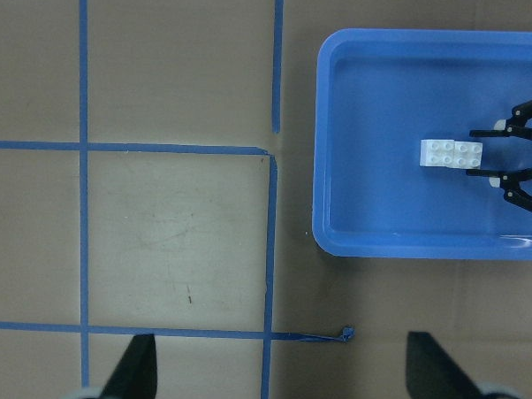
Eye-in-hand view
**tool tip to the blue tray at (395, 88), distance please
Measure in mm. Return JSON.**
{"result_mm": 419}

